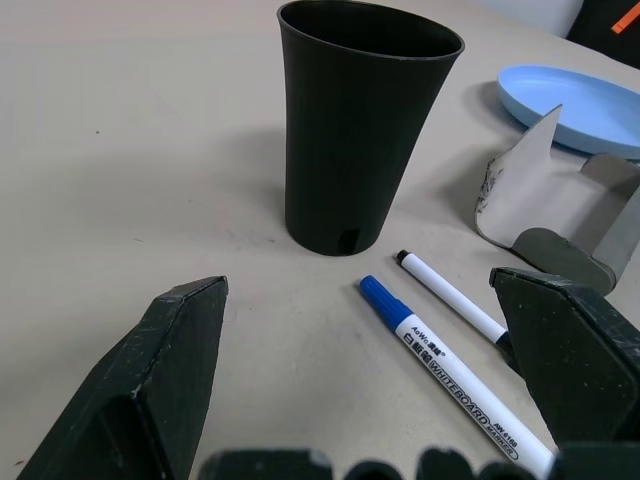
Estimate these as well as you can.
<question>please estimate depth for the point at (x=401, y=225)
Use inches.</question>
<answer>9.5 in</answer>
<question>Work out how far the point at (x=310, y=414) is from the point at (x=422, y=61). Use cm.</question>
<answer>13.7 cm</answer>
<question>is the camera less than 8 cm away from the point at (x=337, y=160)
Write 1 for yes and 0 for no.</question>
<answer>0</answer>
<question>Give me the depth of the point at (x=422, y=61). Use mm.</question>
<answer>140 mm</answer>
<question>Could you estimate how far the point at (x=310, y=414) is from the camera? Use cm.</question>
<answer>15.0 cm</answer>
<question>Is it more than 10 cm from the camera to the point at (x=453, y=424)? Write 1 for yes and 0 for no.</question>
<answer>1</answer>
